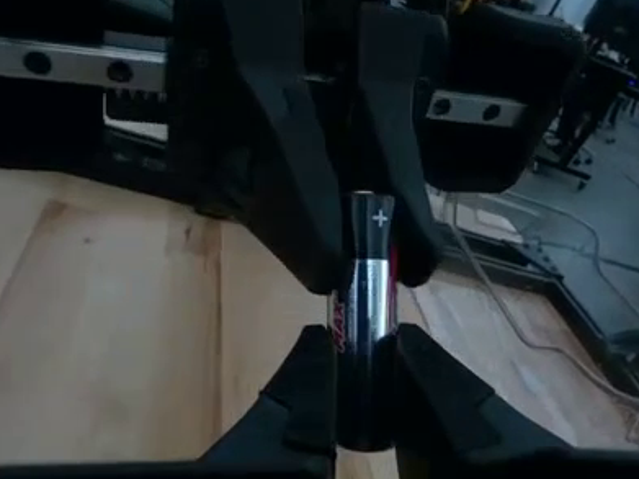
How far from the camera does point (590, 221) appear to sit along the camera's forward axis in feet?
11.921

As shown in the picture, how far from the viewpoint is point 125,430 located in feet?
0.894

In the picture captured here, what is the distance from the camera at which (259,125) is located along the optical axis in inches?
4.82

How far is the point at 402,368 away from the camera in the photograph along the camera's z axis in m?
0.085

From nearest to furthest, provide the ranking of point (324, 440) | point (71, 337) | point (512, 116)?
point (324, 440), point (512, 116), point (71, 337)

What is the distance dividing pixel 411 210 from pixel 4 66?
0.350 feet

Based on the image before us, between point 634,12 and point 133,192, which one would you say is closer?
point 133,192

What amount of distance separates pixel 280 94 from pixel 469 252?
1.630 feet

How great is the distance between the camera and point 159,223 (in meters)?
0.433

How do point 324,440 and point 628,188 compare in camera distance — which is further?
point 628,188

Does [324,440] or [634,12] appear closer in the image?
[324,440]

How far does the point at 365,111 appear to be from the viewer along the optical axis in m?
0.131

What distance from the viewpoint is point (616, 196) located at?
170.98 inches

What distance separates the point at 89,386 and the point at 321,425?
0.852 ft

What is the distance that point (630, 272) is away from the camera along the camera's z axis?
3.215 metres

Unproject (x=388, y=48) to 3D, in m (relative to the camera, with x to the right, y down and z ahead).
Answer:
(0.018, -0.050, 0.143)

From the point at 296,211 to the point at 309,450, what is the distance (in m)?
0.059

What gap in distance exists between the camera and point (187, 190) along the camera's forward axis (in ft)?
1.529

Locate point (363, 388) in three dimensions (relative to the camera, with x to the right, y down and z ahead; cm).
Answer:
(0.8, 2.7, 9.7)

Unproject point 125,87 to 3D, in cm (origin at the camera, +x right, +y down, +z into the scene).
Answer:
(-5.3, -4.1, 14.4)

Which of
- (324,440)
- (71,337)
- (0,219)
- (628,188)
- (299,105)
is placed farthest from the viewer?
(628,188)

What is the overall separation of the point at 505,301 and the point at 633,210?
4316 mm

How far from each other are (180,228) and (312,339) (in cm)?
36.0
